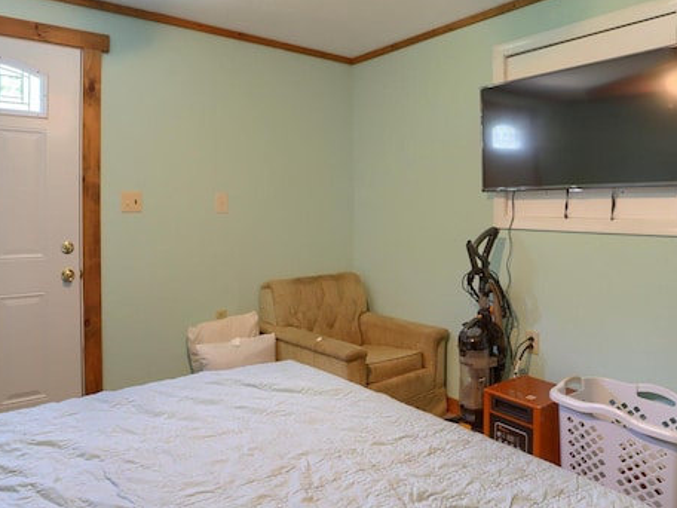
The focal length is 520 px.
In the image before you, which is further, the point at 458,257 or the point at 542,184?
the point at 458,257

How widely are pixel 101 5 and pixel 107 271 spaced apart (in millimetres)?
1519

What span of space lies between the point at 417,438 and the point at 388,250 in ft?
7.85

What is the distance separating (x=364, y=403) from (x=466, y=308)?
1706 millimetres

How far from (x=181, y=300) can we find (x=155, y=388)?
1.38m

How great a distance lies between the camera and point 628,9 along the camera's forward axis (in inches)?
101

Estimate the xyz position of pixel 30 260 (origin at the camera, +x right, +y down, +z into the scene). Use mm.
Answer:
(-1671, 36, 2691)

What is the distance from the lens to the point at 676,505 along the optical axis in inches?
82.9

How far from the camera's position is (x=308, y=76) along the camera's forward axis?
3805 millimetres

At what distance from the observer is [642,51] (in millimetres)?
2458

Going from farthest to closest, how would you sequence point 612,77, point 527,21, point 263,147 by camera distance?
point 263,147 → point 527,21 → point 612,77

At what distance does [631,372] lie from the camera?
266cm

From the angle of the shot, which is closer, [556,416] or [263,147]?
[556,416]

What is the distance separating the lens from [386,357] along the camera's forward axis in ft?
10.7

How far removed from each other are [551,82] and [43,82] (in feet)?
8.85

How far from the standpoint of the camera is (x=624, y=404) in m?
2.59

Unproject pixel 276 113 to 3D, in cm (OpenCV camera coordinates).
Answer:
(-44, -100, 365)

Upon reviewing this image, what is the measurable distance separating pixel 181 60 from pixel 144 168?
74 centimetres

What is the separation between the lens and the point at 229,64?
3.38m

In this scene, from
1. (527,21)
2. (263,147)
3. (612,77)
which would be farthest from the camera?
(263,147)

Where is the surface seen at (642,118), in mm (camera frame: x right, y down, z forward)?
(1368, -618, 2446)

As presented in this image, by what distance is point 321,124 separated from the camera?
3.91 m

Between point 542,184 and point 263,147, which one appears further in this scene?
point 263,147
